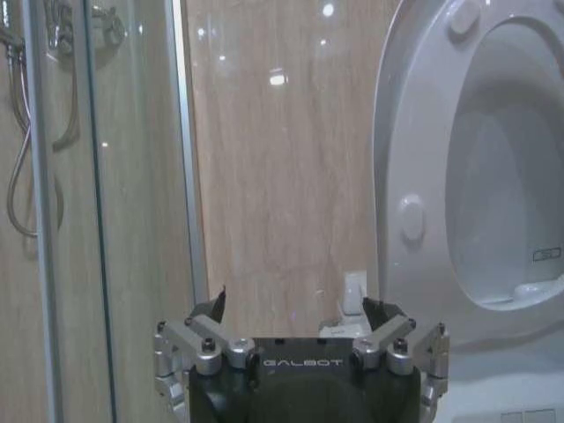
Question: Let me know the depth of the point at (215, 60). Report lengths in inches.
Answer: 33.9 in.

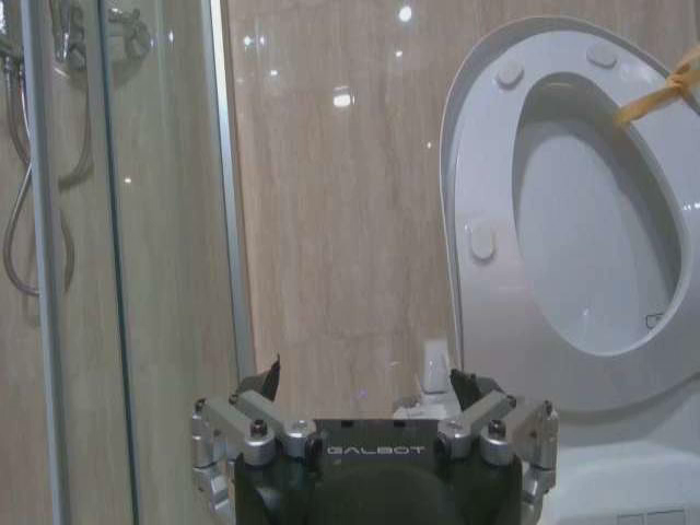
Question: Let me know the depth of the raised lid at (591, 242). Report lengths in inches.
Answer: 20.9 in.

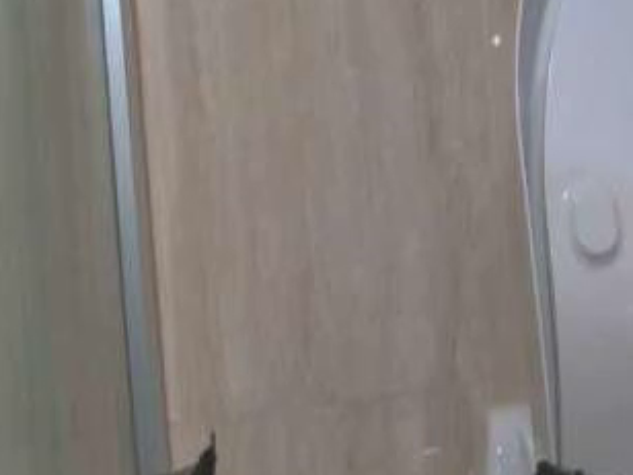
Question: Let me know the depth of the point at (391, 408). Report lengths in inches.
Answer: 30.3 in.

